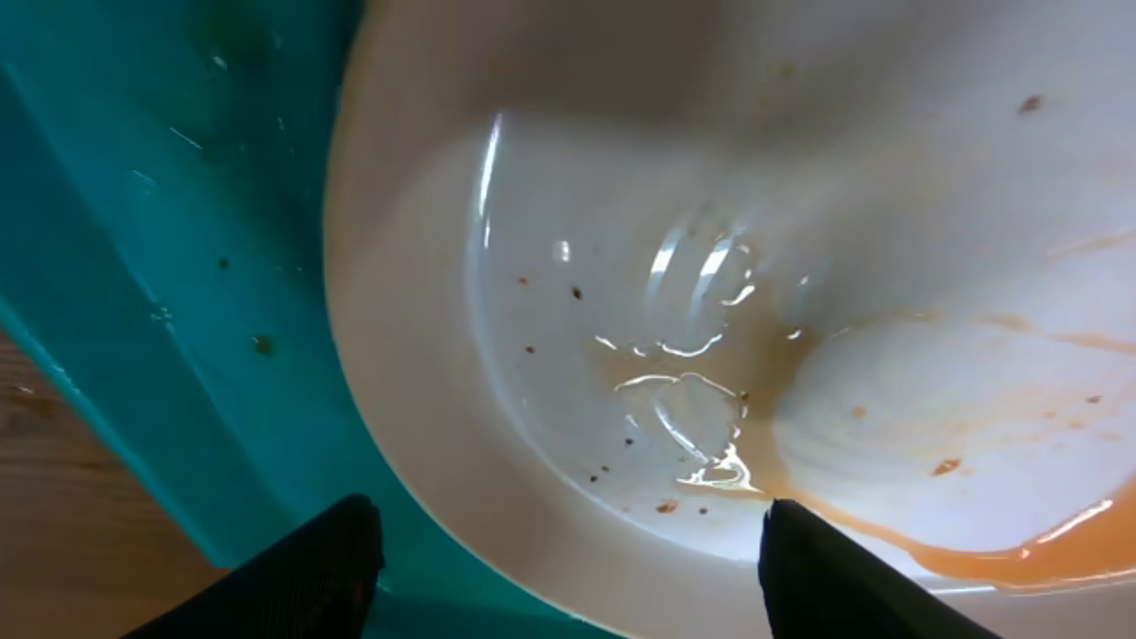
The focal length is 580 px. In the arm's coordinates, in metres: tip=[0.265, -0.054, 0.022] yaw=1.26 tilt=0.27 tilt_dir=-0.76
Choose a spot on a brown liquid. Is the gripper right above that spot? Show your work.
Brown liquid: pixel (1087, 551)
Going straight down, the gripper lands at: (579, 418)
Error right in the image ≈ 0.109 m
Error up in the image ≈ -0.028 m
Image right, in the arm's axes = (cos(yaw), sin(yaw)) = (cos(1.26), sin(1.26)) = (0.306, 0.952)
Image up, in the arm's axes = (-sin(yaw), cos(yaw)) = (-0.952, 0.306)
Move = error right × image right + error up × image up = 0.109 × (0.306, 0.952) + (-0.028) × (-0.952, 0.306) = (0.060, 0.095) m
New position = tip + move = (0.265, -0.054) + (0.060, 0.095) = (0.325, 0.041) m
Distance to move = √(0.060² + 0.095²) = 0.112 m
Lined up (within 0.02 m)? 0.112 ≥ 0.02, so no
